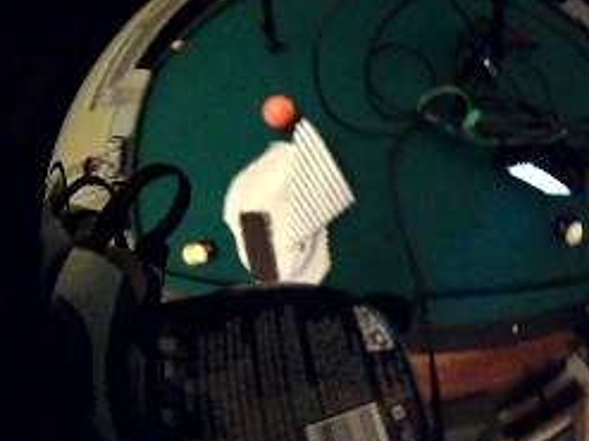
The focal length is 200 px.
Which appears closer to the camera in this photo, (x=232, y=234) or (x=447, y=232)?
(x=447, y=232)

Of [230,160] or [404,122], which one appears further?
[230,160]

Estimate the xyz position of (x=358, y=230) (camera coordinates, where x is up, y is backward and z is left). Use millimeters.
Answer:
(-16, -314, -107)

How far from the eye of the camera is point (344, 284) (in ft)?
1.135

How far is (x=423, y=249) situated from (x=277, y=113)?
1.093 ft

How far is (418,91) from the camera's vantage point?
0.738 feet

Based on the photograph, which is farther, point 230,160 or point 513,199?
point 230,160

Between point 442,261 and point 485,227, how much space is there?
0.308 ft

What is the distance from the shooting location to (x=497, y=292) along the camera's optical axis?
7.57 inches

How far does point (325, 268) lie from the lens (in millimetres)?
350

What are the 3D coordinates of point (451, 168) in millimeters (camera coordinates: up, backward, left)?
(85, -219, -229)

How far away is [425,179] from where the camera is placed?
0.246 meters

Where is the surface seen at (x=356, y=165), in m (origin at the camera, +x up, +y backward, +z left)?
(0.090, -0.299, -0.097)

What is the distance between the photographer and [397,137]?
258 mm

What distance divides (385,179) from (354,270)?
16.8cm

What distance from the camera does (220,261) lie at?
520 mm

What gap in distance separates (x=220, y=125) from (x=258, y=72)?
15.1 centimetres

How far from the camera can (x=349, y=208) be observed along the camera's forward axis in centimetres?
31.5

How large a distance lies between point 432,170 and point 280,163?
257 millimetres

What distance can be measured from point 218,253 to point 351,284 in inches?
14.38

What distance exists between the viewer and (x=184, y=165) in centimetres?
52.8
